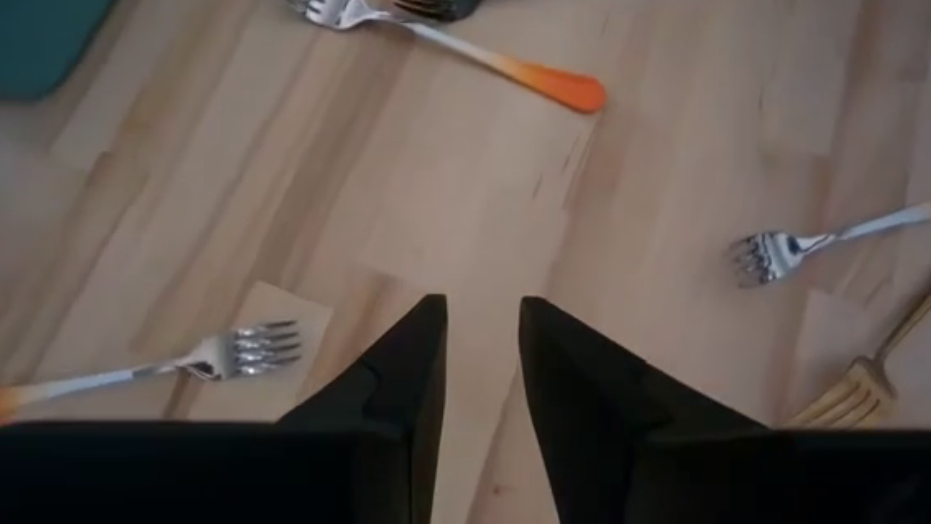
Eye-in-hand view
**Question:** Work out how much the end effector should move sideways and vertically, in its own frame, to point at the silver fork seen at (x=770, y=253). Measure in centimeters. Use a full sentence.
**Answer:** To center the silver fork seen at (x=770, y=253) on the tool axis, the gripper moves 16.6 cm right and 5.2 cm down.

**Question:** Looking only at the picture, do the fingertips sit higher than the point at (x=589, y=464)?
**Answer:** Yes.

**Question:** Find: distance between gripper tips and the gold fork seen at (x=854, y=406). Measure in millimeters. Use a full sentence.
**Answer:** Measured at the fingertips, my distance to the gold fork seen at (x=854, y=406) is 269 mm.

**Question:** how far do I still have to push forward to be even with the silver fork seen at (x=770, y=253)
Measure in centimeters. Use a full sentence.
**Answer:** For the fingertips to be even with the silver fork seen at (x=770, y=253), the arm must advance 16.8 cm.

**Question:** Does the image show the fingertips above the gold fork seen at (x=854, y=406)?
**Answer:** Yes.

